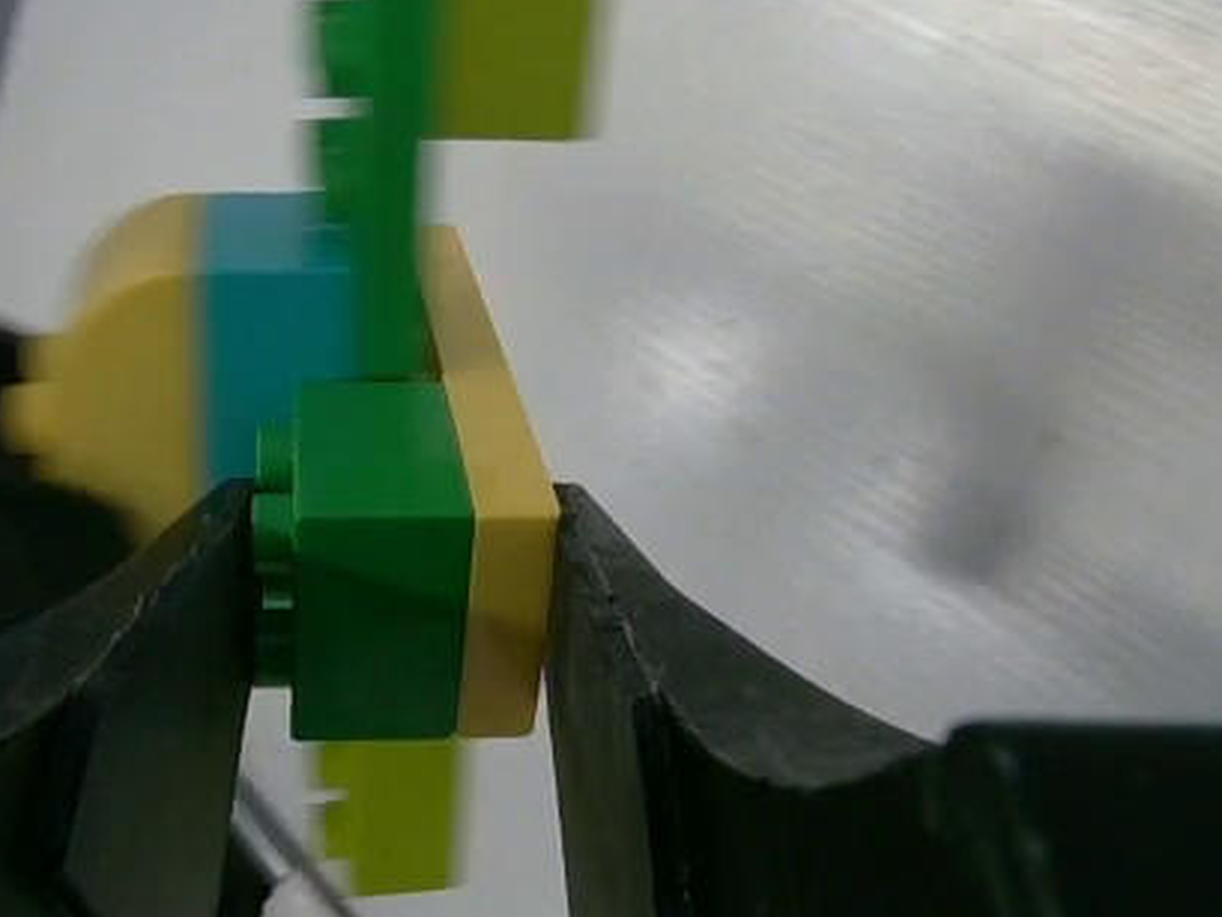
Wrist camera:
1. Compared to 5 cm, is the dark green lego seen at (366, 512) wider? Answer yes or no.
No.
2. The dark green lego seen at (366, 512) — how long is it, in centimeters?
4.3 cm.
